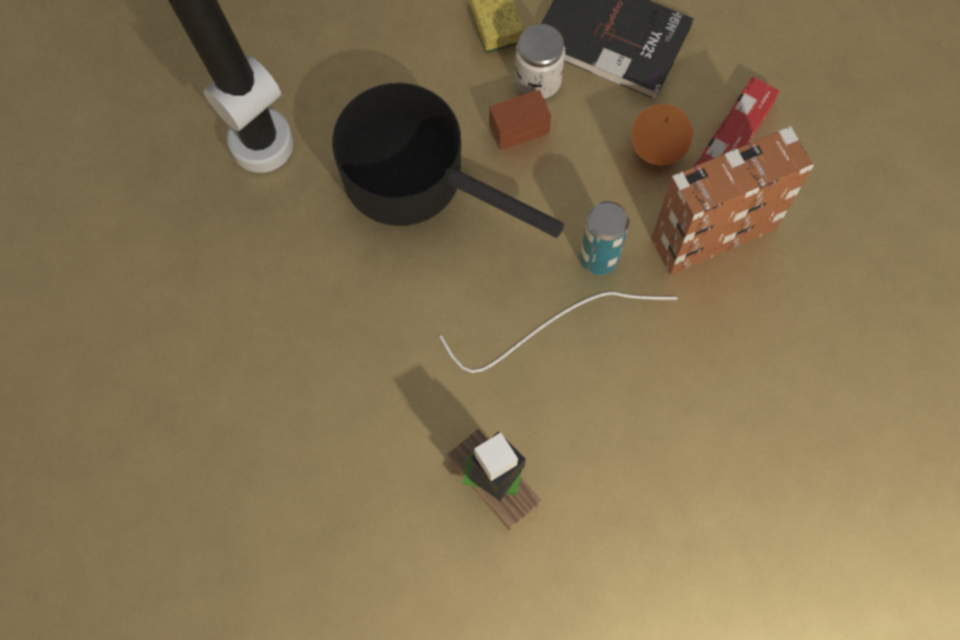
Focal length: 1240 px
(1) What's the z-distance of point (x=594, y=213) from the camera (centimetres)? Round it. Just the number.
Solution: 155
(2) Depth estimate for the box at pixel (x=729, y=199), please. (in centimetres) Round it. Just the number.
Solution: 148
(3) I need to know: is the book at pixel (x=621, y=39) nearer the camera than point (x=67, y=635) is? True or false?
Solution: False
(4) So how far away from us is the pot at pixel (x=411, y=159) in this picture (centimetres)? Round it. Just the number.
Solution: 172
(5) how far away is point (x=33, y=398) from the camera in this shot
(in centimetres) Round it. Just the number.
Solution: 162
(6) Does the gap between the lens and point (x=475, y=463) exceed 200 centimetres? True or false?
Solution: False
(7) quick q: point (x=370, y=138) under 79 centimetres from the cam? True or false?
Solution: False
